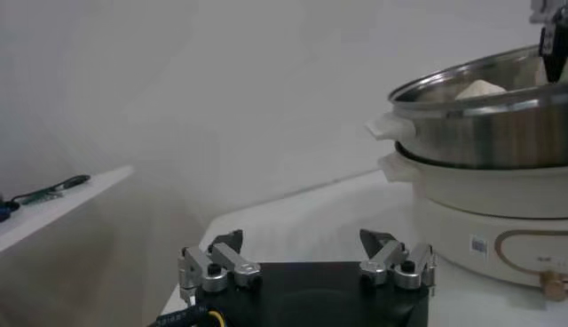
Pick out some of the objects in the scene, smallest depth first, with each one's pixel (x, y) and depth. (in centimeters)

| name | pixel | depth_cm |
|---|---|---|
| stainless steel steamer pot | [525, 126] | 24.9 |
| white electric cooker | [482, 145] | 27.5 |

